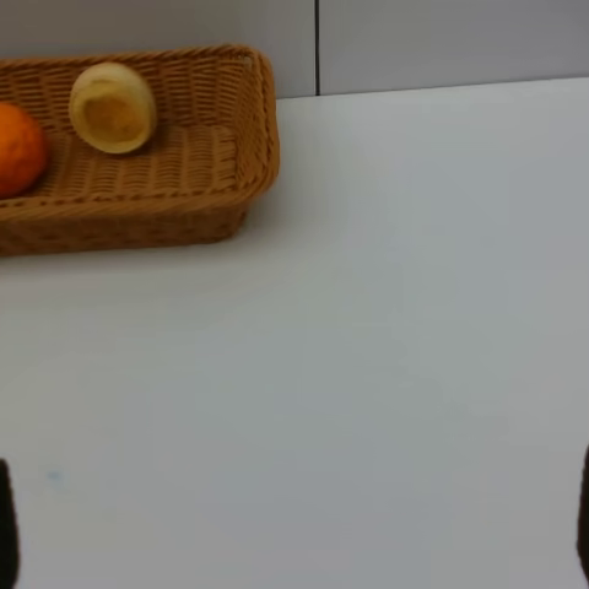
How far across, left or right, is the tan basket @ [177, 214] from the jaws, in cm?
left 6.6 cm
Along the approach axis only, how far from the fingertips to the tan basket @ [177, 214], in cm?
37.0 cm
